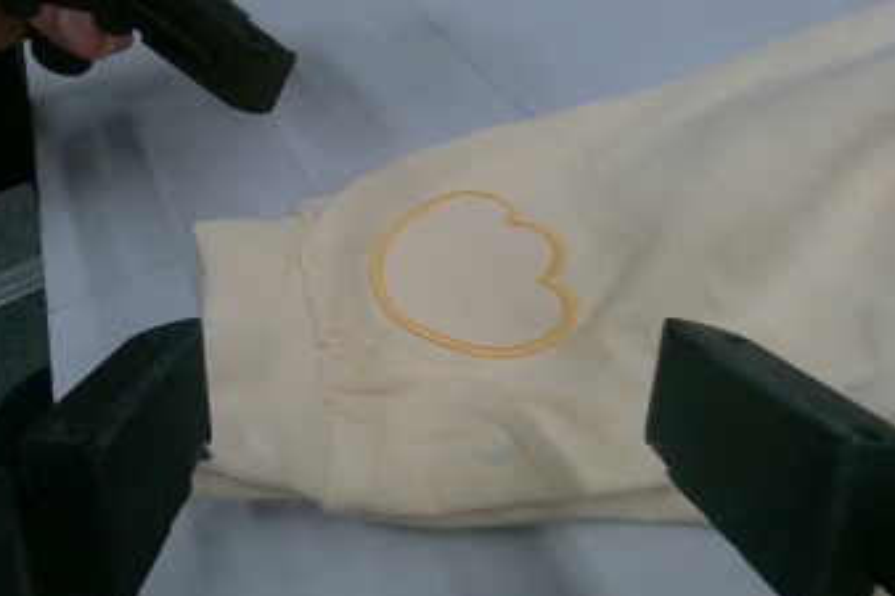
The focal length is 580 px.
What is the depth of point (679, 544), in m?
0.135
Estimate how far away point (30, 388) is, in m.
0.291
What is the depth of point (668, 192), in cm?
16.6
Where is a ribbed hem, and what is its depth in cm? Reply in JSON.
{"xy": [268, 446], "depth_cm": 13.6}
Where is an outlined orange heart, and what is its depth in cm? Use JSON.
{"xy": [538, 345], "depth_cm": 15.5}
